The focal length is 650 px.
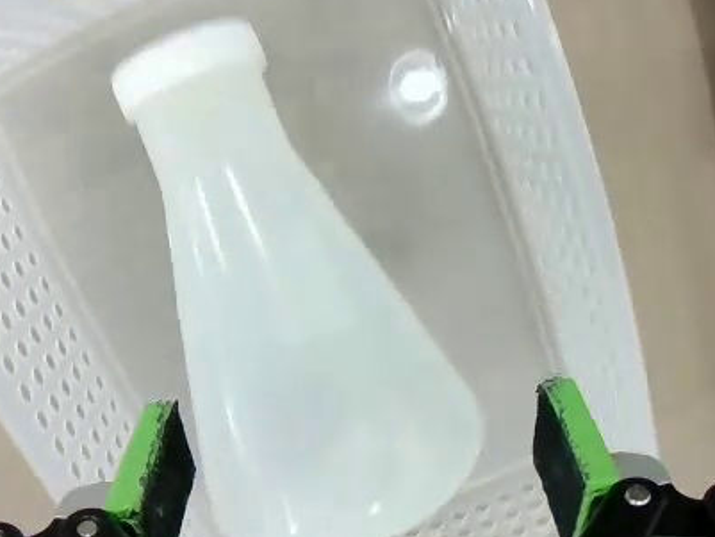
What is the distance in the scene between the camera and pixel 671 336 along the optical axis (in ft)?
0.953

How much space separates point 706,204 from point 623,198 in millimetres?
47

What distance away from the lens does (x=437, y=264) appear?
10.47 inches

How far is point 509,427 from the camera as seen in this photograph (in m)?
0.296

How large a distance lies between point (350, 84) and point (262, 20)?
0.042m

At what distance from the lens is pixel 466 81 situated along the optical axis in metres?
0.244

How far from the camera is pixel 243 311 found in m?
0.189

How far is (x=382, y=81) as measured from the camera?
0.241m

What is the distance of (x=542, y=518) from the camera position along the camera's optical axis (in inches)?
10.71

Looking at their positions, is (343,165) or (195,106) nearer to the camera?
(195,106)

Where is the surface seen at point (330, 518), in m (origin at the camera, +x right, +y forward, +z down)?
(-0.008, 0.190, 0.077)

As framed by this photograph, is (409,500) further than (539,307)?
No

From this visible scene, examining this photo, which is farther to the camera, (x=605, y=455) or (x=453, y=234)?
(x=453, y=234)

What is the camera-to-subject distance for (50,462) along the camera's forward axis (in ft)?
0.679

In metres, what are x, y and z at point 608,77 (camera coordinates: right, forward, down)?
(0.105, 0.248, -0.078)

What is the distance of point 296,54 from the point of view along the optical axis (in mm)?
235

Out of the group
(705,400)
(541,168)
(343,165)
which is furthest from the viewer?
(705,400)

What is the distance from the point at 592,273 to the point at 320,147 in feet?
0.370

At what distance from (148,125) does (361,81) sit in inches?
3.46

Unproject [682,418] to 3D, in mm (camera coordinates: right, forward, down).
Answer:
(172, 309, 81)

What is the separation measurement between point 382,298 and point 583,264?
7.0 centimetres

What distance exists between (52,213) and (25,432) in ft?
0.307

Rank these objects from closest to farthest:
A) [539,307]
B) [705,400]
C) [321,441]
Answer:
[321,441], [539,307], [705,400]
